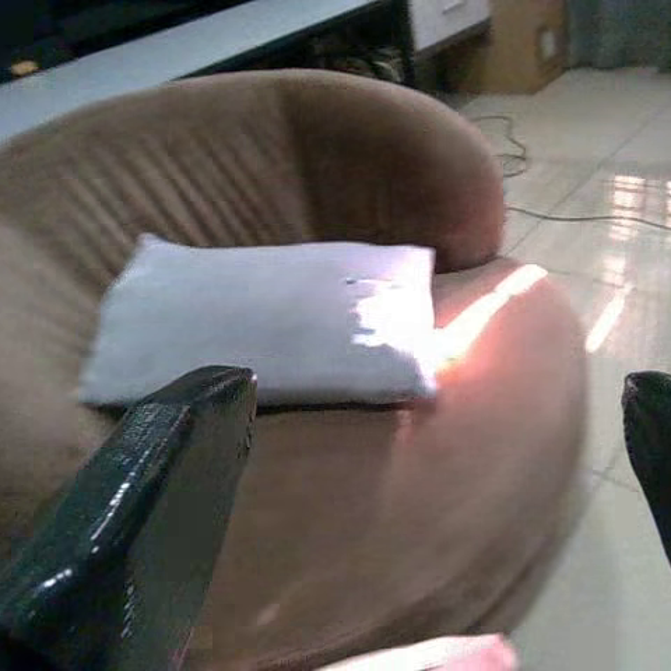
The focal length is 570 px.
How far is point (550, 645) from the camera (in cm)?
77.9
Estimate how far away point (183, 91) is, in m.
0.874
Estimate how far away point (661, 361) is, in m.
1.145
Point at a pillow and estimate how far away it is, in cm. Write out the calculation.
Location: (330, 320)
Opposite edges: (101, 320), (432, 320)
Size in pixels = 432 - 101 = 331 px
Real size ≈ 38.5 cm
Depth = focal length * real size / size in pixels = 570 * 38.5 / 331 = 66.3 cm
